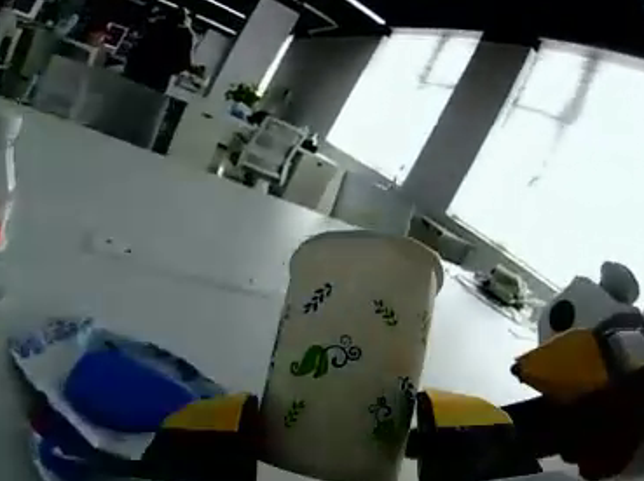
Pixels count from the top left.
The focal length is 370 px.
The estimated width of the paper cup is 4.7 centimetres.
